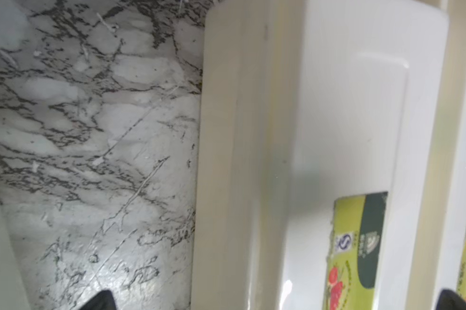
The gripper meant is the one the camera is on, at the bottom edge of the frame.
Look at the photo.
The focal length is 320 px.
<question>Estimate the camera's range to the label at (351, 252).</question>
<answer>119 millimetres.</answer>
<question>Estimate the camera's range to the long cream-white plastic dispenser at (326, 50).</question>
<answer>99 millimetres.</answer>
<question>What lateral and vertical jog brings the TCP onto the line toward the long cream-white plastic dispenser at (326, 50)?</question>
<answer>18 millimetres to the right, 63 millimetres up.</answer>
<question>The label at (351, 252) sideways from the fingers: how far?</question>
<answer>31 millimetres to the right.</answer>
